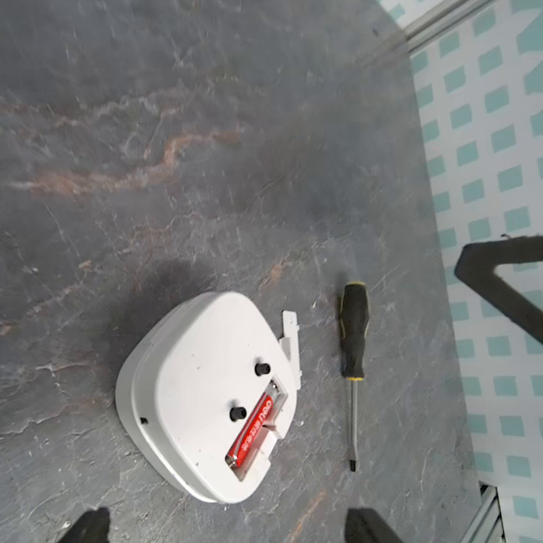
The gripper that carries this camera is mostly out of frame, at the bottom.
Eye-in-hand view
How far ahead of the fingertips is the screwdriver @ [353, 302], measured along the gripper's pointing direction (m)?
about 0.241m
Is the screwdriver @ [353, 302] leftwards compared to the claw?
no
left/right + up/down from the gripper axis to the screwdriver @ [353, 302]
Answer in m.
right by 0.116m, down by 0.047m
